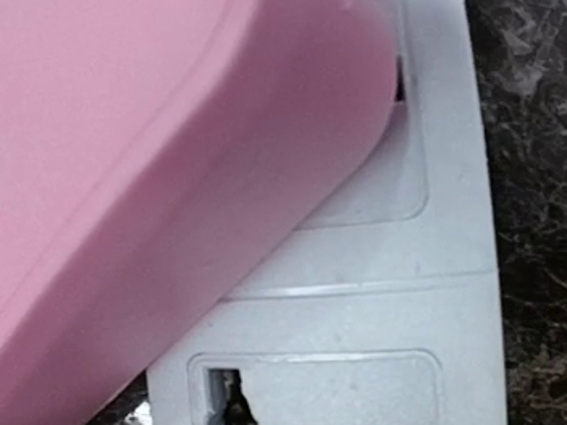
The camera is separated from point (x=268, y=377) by 0.066 meters.
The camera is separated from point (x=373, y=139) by 0.060 meters.
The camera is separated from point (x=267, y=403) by 0.066 meters.
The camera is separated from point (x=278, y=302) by 0.066 meters.
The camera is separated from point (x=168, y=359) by 0.073 meters.
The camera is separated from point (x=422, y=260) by 0.061 meters.
